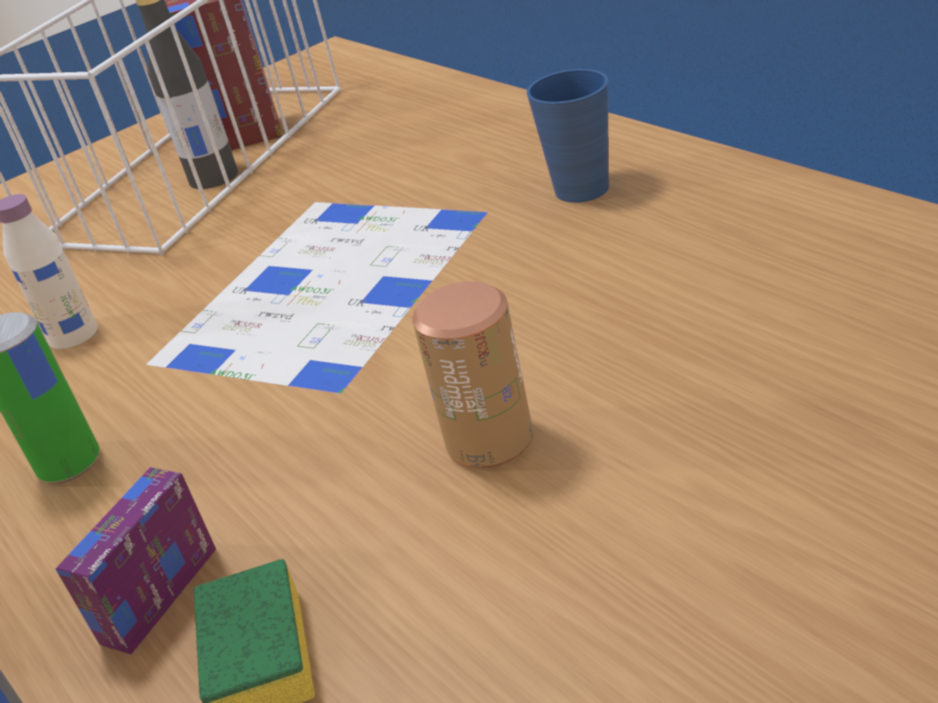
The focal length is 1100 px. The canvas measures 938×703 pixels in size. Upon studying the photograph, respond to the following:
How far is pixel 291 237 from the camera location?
1138mm

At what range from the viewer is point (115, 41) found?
494.1cm

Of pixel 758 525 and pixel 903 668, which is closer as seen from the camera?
pixel 903 668

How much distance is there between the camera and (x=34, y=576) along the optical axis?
78.4cm

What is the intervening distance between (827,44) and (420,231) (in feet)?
8.99

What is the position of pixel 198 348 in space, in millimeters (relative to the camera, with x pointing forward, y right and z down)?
(994, -246, -2)

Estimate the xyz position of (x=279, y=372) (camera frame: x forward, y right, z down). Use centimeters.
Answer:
(93.8, -16.2, 1.8)

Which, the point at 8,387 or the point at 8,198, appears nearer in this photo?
the point at 8,387

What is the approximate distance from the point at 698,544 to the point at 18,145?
83.7 centimetres

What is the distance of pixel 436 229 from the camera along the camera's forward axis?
109.2 centimetres

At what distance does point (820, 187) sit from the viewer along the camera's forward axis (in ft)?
3.34

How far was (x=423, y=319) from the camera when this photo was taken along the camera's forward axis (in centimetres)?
73.6

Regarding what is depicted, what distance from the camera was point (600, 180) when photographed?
1.07 metres

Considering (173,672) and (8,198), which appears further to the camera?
(8,198)

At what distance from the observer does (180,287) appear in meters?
1.09

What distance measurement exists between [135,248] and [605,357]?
1.859ft

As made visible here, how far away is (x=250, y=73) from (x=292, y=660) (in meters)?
0.86
